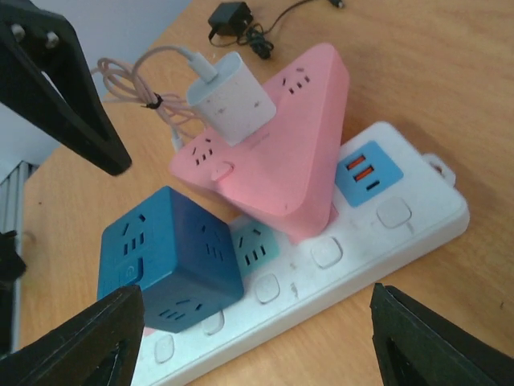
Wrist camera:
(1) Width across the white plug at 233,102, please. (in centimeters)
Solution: I'd say 4.0 centimeters.
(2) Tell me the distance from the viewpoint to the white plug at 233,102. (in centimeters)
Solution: It's about 19.2 centimeters away.
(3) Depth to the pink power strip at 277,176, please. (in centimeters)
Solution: The depth is 18.1 centimeters.
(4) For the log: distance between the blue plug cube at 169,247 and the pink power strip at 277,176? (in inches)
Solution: About 2.8 inches, straight-line.
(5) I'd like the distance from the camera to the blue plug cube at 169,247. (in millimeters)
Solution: I'd say 158 millimeters.
